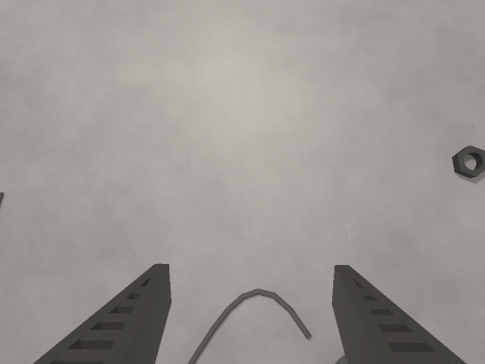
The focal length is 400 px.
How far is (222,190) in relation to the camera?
0.302 metres

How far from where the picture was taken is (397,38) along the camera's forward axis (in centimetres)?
29.6

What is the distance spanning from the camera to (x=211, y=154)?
1.001 ft

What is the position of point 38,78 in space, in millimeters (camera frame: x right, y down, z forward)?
(-167, -85, 329)

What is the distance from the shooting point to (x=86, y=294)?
30.7 cm

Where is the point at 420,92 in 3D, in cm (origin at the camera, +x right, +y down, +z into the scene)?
(13.1, -6.6, 29.0)

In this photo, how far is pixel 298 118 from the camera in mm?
299

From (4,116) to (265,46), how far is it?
22.0 cm

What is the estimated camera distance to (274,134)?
301 mm

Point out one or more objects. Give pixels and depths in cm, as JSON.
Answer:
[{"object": "nut", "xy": [476, 155], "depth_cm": 27.5}]

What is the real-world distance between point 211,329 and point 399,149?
18.8 cm

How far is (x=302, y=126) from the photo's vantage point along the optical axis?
299 millimetres

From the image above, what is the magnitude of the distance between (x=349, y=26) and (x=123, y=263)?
9.82 inches

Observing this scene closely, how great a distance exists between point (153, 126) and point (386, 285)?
210mm

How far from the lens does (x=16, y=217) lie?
320 millimetres
